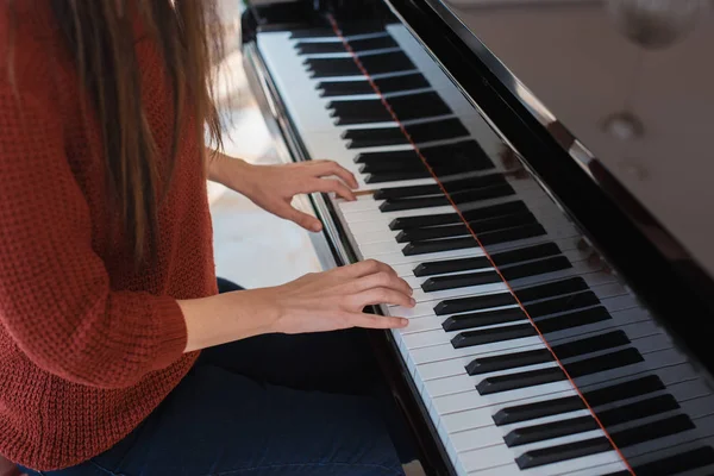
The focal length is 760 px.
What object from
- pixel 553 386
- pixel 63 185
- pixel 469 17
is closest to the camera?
pixel 63 185

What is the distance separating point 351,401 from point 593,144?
0.55 meters

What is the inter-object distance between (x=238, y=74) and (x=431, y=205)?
2.06 m

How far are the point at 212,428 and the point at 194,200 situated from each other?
13.3 inches

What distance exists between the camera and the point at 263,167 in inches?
56.0

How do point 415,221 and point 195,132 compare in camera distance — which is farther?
point 415,221

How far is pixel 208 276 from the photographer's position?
1.24 m

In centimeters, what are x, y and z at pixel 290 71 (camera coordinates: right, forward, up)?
(-14, 160, 35)

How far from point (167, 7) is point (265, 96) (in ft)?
2.60

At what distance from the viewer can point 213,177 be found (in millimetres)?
1438

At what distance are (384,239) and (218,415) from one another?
378mm

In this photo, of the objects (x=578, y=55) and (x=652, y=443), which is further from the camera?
(x=578, y=55)

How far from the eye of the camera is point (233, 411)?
115 cm

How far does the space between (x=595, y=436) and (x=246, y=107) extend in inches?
89.0

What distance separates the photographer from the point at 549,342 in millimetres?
1060

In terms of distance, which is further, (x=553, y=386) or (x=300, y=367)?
(x=300, y=367)

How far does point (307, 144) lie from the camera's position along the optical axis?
4.82 ft

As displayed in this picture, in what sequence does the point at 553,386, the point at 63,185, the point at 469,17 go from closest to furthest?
1. the point at 63,185
2. the point at 553,386
3. the point at 469,17

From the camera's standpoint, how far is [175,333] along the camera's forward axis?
979 mm

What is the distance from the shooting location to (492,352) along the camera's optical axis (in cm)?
106

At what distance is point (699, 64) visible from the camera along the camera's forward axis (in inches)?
42.0

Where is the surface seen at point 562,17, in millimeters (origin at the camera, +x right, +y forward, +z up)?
(330, 1229, 355)

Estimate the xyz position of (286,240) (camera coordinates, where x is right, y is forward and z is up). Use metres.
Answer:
(-0.22, 2.42, -0.01)
